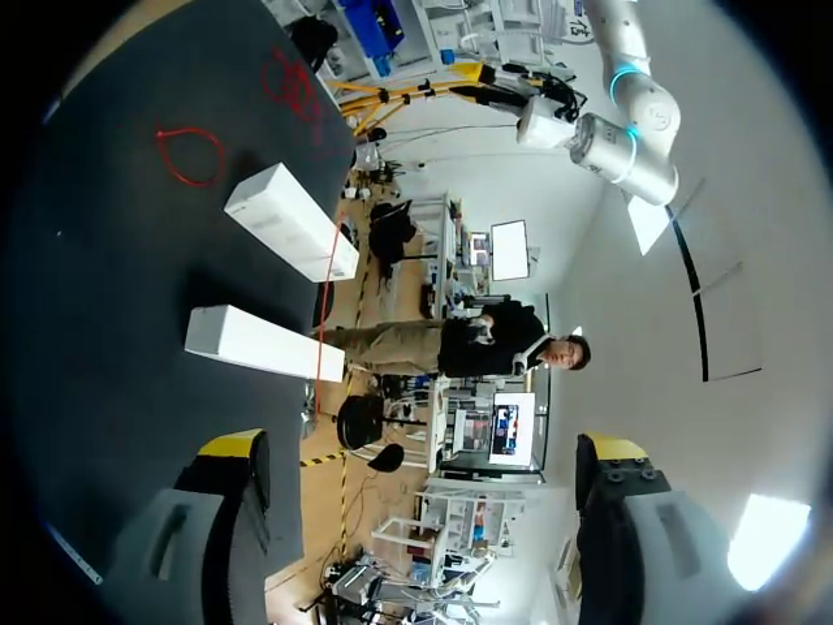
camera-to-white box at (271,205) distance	32.9 cm.
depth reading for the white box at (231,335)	26.5 cm.
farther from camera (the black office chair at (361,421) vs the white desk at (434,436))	The white desk.
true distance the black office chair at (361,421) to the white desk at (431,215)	217.7 cm.
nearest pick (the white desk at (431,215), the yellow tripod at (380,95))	The yellow tripod.
